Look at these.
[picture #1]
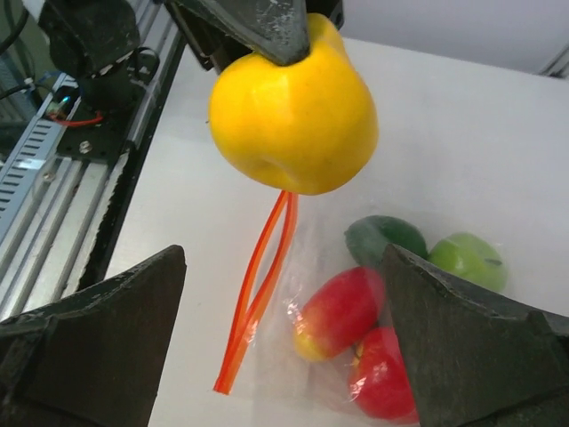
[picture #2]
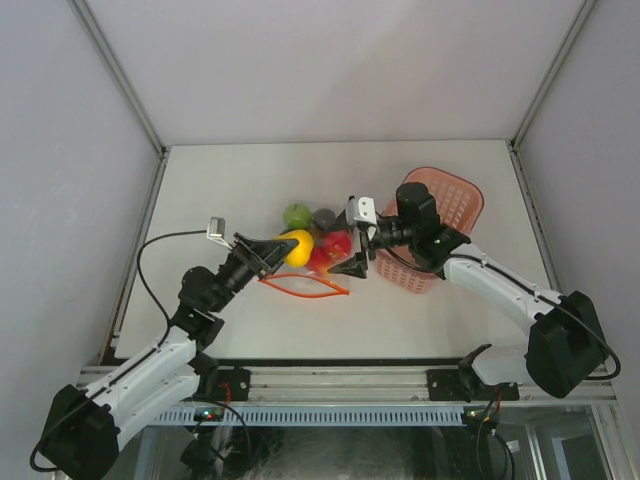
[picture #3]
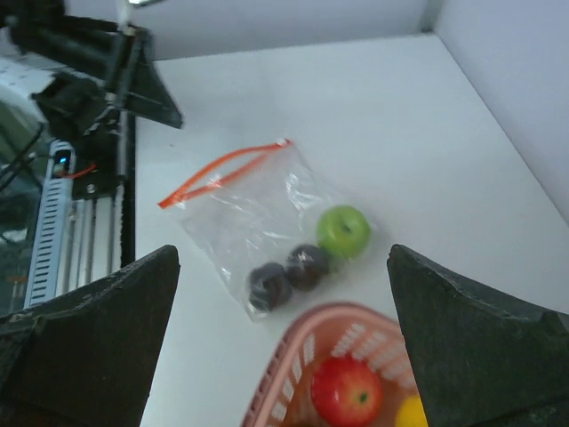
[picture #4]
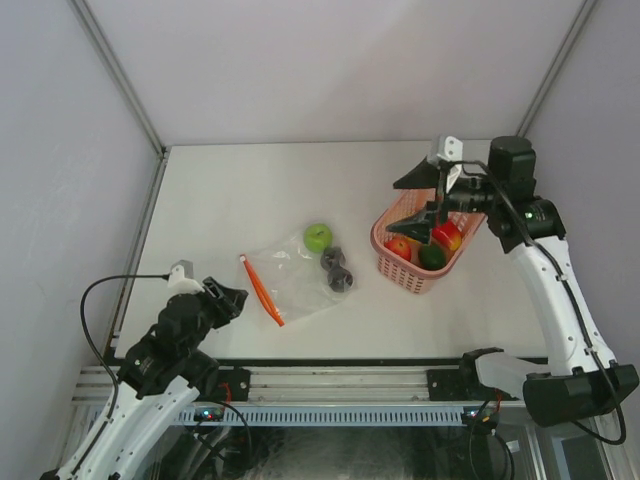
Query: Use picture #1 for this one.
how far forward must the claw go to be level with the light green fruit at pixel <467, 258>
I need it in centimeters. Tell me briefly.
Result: Around 10.5 centimetres to go.
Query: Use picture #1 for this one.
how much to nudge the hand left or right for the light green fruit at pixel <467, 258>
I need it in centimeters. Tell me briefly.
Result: Should be 18.8 centimetres right.
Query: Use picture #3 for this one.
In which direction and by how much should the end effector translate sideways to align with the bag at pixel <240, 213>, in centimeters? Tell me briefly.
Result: About 7.3 centimetres left, I think.
